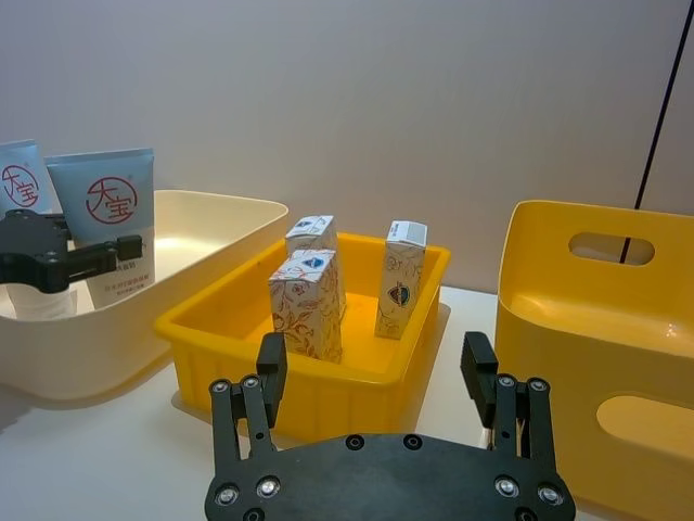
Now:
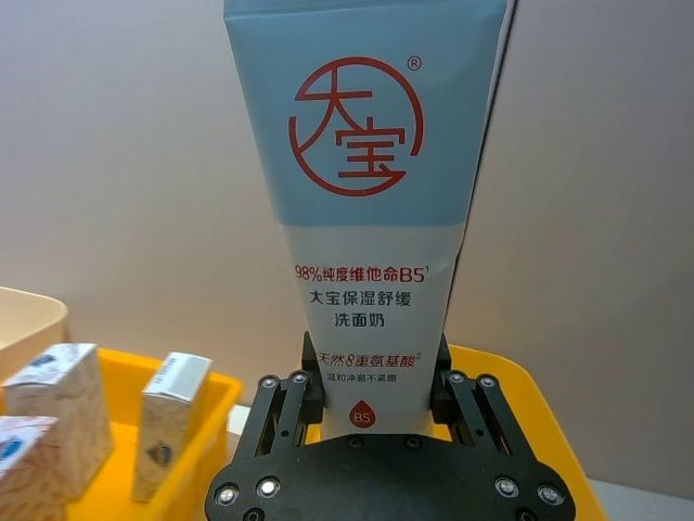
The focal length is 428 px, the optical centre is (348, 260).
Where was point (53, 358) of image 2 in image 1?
[309, 222]
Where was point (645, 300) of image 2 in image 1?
out of view
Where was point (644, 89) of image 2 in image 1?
out of view
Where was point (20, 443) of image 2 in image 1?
[321, 261]
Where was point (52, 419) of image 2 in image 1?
[332, 251]
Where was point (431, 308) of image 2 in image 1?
moved
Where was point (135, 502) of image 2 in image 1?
[378, 336]
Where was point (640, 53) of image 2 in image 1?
out of view
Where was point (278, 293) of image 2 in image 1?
[470, 176]
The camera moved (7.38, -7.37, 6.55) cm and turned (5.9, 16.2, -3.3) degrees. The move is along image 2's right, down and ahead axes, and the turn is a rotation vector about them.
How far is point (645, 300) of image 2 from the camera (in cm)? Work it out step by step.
Same point in image 1: out of view, so can't triangulate
Depth by eye ≈ 39.9 cm
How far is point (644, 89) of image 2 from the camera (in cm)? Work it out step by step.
Same point in image 1: out of view, so can't triangulate
Depth by eye ≈ 35.6 cm
